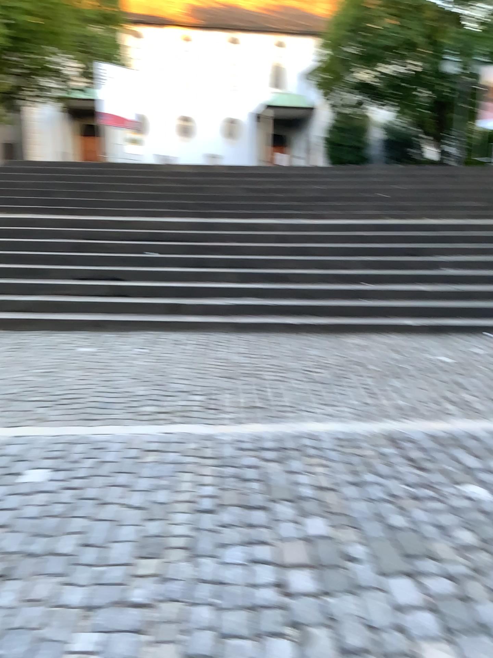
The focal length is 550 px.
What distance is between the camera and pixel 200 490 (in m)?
2.68

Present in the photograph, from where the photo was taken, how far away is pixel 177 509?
98.3 inches

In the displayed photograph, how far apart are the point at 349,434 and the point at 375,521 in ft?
3.45

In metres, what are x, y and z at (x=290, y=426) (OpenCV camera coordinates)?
(0.29, 0.68, 3.56)

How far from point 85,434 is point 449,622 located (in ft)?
7.64

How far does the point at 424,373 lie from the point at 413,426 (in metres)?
1.19

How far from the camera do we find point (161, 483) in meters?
2.76

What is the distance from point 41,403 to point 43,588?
2.17 meters

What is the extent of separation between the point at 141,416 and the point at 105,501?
3.89 ft

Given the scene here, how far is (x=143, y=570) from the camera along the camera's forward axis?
204 centimetres

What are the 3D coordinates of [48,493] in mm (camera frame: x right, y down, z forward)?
(-942, 822, 2615)

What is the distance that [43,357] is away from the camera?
4957 millimetres

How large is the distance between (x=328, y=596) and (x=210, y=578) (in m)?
0.43

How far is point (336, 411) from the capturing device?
3.86 metres

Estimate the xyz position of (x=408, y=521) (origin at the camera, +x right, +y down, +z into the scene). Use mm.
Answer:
(717, 880, 2404)

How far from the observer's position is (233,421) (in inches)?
144

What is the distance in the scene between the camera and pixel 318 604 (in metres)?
1.87

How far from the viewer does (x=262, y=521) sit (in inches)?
93.9
